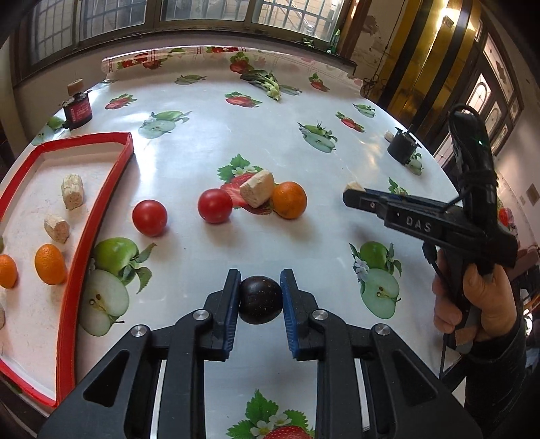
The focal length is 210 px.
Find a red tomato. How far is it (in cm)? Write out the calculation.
Position in the image: (214, 205)
Edge pixels: (197, 205), (232, 205)
Size in pixels = 232 - 197 = 35 px
Actual size ≈ 3.1 cm
Depth = focal length · actual size / size in pixels = 210 · 3.1 / 35 = 18.6 cm
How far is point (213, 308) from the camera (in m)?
0.082
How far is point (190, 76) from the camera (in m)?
0.445
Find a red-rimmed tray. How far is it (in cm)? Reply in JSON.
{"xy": [102, 150], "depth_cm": 21.3}
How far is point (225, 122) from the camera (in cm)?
30.7
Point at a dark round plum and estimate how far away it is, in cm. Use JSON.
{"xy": [261, 299], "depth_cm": 10.3}
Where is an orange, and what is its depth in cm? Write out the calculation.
Position in the image: (289, 199)
Edge pixels: (289, 181), (289, 218)
Size in pixels = 218 - 181 = 37 px
Actual size ≈ 3.6 cm
Depth = focal length · actual size / size in pixels = 210 · 3.6 / 37 = 20.4 cm
